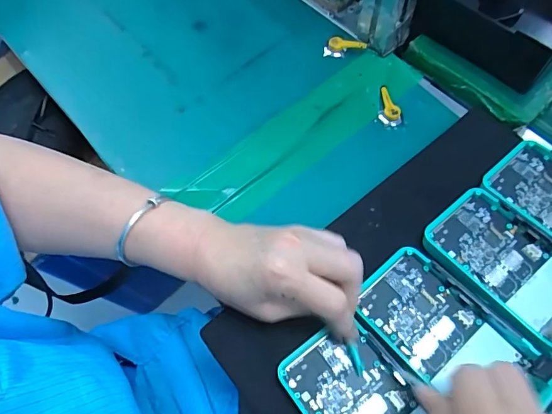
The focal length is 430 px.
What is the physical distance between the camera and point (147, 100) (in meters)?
0.456

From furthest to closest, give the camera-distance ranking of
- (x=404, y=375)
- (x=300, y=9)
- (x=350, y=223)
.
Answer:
(x=300, y=9) → (x=350, y=223) → (x=404, y=375)

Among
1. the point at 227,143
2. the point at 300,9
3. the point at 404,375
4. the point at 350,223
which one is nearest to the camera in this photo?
the point at 404,375

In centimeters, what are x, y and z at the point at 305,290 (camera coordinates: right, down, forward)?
(1.9, 5.4, 27.6)

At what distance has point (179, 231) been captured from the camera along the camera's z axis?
32.2cm

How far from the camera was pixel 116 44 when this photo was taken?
496 mm

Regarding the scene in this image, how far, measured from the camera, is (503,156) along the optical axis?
1.281 ft

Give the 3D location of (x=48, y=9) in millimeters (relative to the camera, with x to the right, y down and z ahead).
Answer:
(-288, -250, 538)

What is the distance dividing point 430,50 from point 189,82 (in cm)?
26.4

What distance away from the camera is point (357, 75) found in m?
0.463

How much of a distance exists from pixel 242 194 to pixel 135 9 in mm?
287

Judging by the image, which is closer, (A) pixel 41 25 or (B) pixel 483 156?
(B) pixel 483 156

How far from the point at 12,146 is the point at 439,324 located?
0.369 m

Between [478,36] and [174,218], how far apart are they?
0.346 metres

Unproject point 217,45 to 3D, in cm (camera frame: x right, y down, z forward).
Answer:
(-6.8, -18.7, 49.3)

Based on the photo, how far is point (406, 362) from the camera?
31.8cm

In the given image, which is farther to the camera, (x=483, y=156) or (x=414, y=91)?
(x=414, y=91)

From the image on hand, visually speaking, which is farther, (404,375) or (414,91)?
(414,91)

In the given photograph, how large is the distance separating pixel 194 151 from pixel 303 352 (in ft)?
0.727

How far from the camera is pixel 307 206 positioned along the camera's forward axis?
1.364 ft

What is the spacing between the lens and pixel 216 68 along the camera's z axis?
47.5 centimetres

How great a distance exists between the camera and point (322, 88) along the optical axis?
456mm

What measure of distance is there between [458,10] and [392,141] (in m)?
0.140
